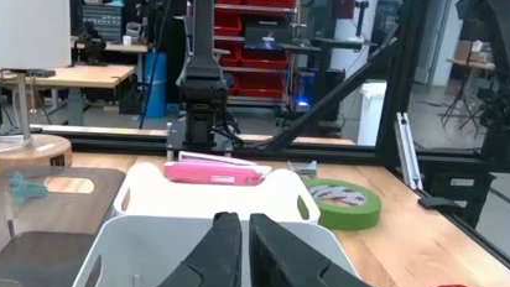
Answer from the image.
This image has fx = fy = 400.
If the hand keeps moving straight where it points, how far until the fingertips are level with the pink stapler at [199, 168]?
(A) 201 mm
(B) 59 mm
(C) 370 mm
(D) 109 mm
C
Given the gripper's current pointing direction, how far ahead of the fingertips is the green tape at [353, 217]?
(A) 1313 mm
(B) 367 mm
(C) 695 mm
B
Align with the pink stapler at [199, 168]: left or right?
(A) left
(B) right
A
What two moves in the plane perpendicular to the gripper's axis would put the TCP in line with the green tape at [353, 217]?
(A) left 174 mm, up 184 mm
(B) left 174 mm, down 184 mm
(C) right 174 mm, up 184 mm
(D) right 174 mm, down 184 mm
D
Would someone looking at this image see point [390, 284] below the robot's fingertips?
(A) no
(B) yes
B
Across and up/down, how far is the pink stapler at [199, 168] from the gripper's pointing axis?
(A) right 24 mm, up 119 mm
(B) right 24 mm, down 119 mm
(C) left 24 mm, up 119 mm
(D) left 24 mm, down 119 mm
D
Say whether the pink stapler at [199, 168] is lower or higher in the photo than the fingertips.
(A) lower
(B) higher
B
